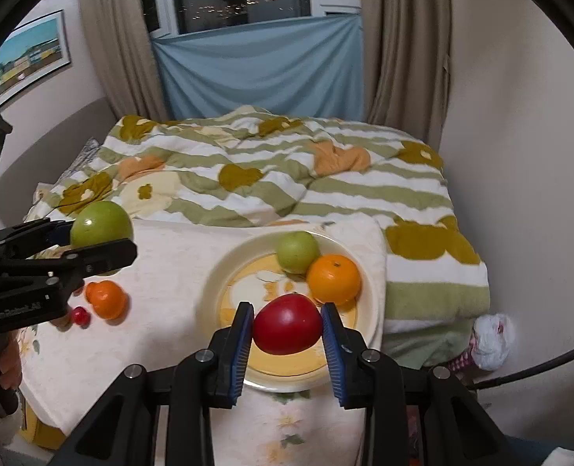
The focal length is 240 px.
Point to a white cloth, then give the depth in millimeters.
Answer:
(166, 295), 294 millimeters

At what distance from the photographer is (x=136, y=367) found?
0.207 feet

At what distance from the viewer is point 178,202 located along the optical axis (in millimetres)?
738

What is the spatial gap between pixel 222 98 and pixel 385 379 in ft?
5.447

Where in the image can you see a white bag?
(490,340)

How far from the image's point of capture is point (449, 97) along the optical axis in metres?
0.831

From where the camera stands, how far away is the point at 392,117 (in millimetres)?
1115

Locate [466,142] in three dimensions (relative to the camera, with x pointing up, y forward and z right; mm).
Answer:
(388, 733, 734)

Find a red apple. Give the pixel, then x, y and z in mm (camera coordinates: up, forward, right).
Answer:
[288,324], at (-42, 105, 1)

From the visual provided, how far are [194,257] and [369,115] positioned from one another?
1.254m

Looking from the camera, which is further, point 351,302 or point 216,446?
point 351,302

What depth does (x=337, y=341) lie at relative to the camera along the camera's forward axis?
8.6 cm

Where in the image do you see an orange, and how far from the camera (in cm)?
(334, 279), 23.9 cm

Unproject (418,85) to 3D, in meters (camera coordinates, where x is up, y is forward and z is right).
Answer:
(0.778, 0.936, 0.673)

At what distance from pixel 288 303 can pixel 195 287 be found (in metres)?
0.231

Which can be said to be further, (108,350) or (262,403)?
(108,350)

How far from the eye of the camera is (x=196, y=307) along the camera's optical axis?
0.797 feet

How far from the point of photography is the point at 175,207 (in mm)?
718

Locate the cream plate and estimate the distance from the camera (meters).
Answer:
(215,279), 0.279 meters

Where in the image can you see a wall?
(520,177)

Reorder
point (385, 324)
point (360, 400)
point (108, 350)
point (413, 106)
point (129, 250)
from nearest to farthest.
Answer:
point (360, 400) → point (129, 250) → point (108, 350) → point (385, 324) → point (413, 106)

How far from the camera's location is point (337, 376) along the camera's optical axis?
0.074 m

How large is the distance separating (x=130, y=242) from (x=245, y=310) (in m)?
0.090
